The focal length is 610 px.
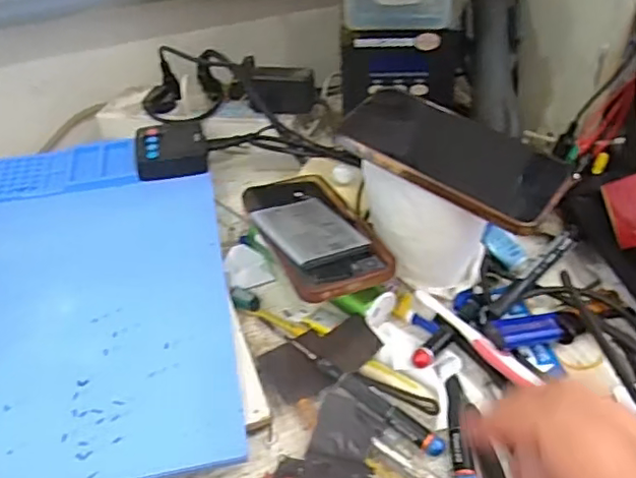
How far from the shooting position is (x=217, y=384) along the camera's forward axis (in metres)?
0.423

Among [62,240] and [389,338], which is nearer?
[389,338]

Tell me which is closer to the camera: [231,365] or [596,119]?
[231,365]

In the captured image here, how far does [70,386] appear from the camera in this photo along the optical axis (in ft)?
1.387

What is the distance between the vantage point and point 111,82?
763 mm

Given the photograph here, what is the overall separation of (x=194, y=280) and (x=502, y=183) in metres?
0.293

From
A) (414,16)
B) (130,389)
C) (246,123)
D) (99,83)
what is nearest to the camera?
(130,389)

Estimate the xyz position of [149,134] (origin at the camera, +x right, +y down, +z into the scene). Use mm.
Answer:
(-174, -108, 629)

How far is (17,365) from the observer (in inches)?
17.32

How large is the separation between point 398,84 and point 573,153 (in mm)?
185

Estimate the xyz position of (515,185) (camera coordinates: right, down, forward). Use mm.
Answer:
(183, -49, 565)

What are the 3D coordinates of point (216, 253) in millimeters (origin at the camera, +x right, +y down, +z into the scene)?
(-87, 13, 522)

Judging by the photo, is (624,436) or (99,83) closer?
(624,436)

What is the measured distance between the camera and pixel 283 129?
2.040 ft

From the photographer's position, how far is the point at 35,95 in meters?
0.751

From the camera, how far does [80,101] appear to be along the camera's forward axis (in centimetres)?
77.6

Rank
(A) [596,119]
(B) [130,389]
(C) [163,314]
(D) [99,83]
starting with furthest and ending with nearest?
(D) [99,83]
(A) [596,119]
(C) [163,314]
(B) [130,389]

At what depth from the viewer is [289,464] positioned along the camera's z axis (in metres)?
0.390

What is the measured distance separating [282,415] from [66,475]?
142 millimetres

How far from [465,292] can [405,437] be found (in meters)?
0.144

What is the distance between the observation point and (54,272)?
0.511m

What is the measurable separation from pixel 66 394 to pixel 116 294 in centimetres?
9.3

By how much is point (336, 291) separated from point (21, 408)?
229 mm
